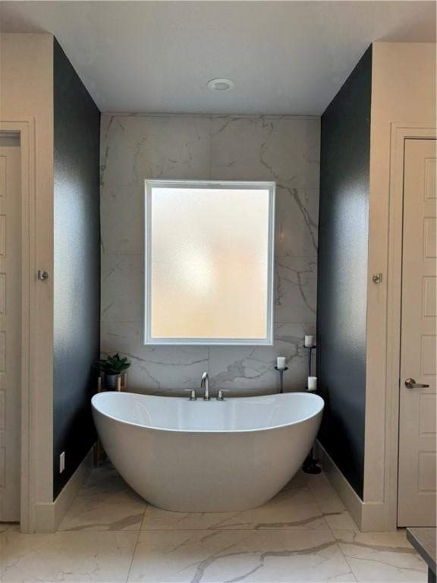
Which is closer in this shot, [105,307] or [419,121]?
[419,121]

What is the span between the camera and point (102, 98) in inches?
121

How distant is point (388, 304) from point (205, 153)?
1834mm

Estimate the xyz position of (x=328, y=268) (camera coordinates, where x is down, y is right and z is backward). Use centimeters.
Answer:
(-17, 81, -316)

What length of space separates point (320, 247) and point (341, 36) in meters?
1.50

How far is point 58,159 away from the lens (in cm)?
241

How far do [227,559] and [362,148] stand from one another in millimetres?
2343

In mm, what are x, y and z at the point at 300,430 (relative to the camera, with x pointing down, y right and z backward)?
(807, 476, -2500)

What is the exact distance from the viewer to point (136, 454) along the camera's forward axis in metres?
2.44

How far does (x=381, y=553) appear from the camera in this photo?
2211 millimetres

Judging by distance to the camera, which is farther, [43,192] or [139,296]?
[139,296]

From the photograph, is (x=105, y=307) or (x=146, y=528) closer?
(x=146, y=528)

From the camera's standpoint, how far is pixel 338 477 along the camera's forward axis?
2.82 metres

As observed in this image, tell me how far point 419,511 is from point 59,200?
269 centimetres

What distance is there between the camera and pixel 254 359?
11.2 ft

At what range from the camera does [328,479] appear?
3031 millimetres

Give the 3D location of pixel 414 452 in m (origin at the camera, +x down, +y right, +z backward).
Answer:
(0.91, 1.11, -2.42)

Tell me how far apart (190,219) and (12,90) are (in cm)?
154

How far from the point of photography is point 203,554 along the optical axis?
7.16 ft

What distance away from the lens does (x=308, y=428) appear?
2.55 metres

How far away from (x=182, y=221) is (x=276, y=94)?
1.17m
